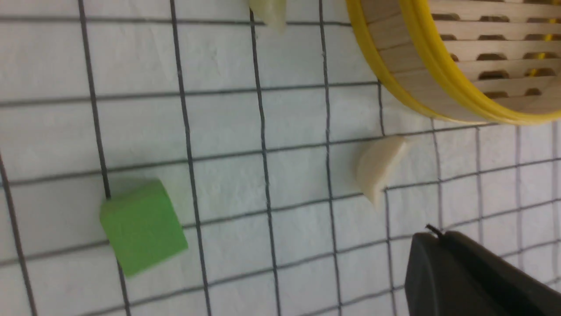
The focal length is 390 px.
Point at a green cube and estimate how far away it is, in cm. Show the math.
Location: (143, 228)
Opposite edges: (110, 242), (174, 213)
Apparent size = sqrt((174 - 110)^2 + (242 - 213)^2) = 70 px
Real size: about 3.5 cm
Distance from the camera = focal length * real size / apparent size = 390 * 3.5 / 70 = 19.5 cm
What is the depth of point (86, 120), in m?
0.23
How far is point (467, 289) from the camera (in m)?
0.09
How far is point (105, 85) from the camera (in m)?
0.23
